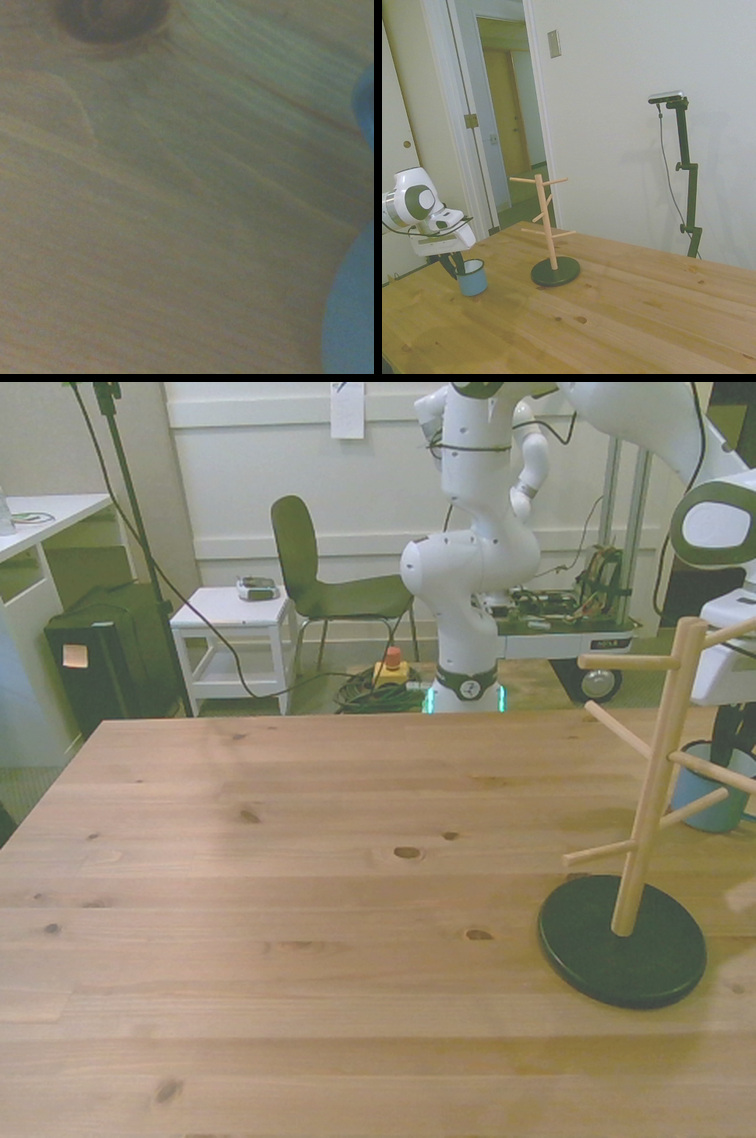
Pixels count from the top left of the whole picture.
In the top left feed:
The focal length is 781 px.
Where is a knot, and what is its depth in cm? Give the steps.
Position in the image: (115, 4)
Edges: (53, 3), (171, 3)
Span in pixels = 171 - 53 = 118 px
Real span ~ 2.8 cm
Distance = focal length * real span / span in pixels = 781 * 2.8 / 118 = 18.5 cm
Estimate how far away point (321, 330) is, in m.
0.186
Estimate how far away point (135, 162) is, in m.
0.184
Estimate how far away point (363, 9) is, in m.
0.199
